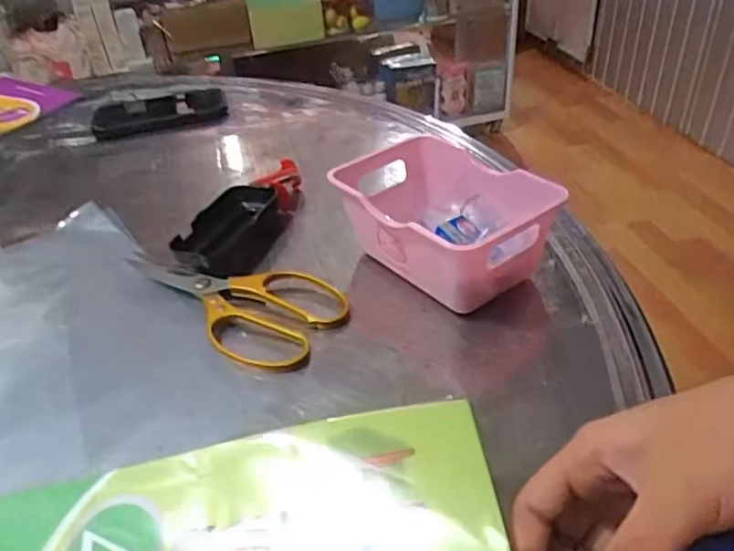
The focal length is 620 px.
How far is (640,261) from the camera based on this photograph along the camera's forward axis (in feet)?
5.33

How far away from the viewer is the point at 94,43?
178.1 cm

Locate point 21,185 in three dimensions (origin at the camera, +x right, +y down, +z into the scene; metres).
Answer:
(-0.356, -0.093, 0.639)

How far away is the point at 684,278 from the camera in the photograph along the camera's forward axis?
5.216 ft

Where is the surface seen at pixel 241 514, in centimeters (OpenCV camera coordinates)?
(-5.6, 10.7, 27.9)

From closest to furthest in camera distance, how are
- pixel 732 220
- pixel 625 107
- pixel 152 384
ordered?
pixel 152 384 → pixel 732 220 → pixel 625 107

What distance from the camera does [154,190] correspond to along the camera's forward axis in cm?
62.4

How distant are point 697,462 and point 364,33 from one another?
2.00m

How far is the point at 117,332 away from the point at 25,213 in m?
0.24

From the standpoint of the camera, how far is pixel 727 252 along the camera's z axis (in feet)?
5.53

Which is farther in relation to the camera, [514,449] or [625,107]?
[625,107]

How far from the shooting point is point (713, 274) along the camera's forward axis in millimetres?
1608

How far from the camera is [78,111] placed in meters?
0.78

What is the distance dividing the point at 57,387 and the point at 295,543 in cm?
22.3

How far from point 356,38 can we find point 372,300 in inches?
69.22

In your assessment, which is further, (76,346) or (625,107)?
(625,107)

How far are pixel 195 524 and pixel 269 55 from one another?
6.068 ft

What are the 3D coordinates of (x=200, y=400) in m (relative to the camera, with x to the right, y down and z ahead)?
(-0.105, 0.079, 0.391)

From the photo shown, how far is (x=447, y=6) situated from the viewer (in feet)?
6.75

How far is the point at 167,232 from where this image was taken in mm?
547

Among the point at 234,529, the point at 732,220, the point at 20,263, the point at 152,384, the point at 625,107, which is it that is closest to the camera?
the point at 234,529

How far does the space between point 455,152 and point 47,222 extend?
378 mm

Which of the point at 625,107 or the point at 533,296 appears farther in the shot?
the point at 625,107
